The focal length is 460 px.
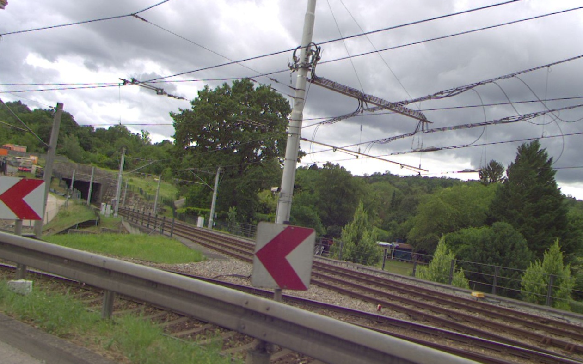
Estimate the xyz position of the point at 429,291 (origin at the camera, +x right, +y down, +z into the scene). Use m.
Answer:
(5.41, 4.13, 17.27)

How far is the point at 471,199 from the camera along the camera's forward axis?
63.8m

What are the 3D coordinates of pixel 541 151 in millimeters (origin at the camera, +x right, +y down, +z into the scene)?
(35391, -4215, 62058)

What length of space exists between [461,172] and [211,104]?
46.4 m

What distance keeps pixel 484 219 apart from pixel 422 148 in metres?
55.5

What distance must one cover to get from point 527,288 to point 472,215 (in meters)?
22.1

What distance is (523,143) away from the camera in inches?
2501

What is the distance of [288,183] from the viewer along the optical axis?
15016mm

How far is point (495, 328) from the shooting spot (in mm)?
10987

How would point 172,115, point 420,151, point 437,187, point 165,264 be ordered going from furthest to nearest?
1. point 437,187
2. point 172,115
3. point 165,264
4. point 420,151

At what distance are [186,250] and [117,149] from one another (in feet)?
91.5

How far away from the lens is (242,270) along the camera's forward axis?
16920mm

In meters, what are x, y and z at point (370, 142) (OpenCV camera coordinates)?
(3.73, -1.77, 21.44)

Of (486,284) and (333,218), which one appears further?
(333,218)

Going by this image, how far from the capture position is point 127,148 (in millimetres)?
46127

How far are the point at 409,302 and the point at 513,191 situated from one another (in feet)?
182

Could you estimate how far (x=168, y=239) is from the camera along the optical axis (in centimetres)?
2550

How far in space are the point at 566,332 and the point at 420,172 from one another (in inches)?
327

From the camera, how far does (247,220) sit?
65078mm

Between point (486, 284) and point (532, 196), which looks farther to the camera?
point (532, 196)

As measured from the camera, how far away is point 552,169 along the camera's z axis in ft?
201

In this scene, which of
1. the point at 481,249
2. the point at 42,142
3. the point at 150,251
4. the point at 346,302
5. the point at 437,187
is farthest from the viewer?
the point at 437,187
